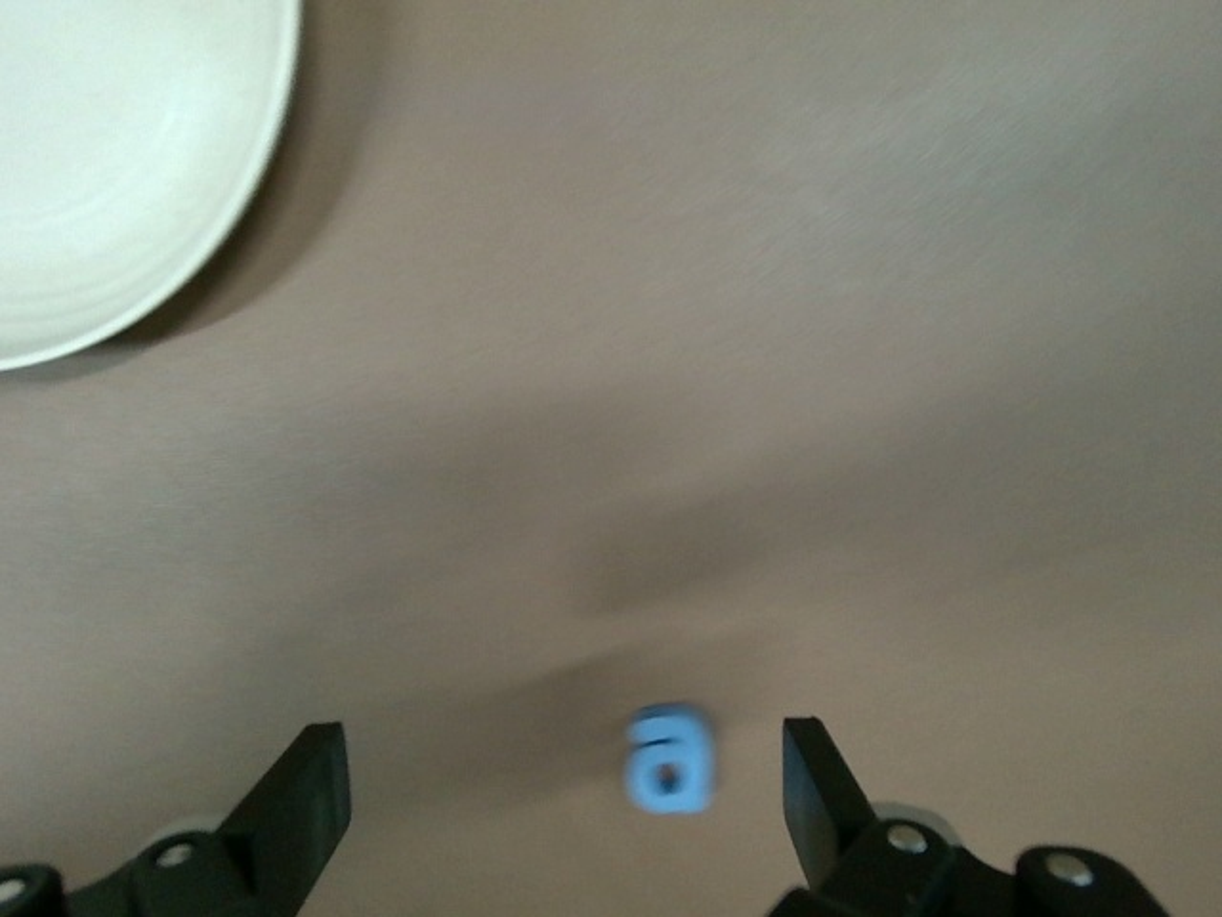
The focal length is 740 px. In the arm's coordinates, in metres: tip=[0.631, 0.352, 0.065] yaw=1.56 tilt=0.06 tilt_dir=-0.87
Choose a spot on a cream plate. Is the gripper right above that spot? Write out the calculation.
Cream plate: at (142, 109)
Spot straight below the gripper: (588, 620)
Error right in the picture ≈ -0.119 m
Error up in the picture ≈ 0.151 m
Picture right, in the arm's axes = (cos(yaw), sin(yaw)) = (cos(1.56), sin(1.56)) = (0.011, 1.000)
Picture up, in the arm's axes = (-sin(yaw), cos(yaw)) = (-1.000, 0.011)
Move = error right × picture right + error up × picture up = -0.119 × (0.011, 1.000) + 0.151 × (-1.000, 0.011) = (-0.152, -0.117) m
Target = tip + move = (0.631, 0.352) + (-0.152, -0.117) = (0.479, 0.235) m
Distance to move = √((-0.152)² + (-0.117)²) = 0.192 m
Lined up (within 0.02 m)? 0.192 ≥ 0.02, so no
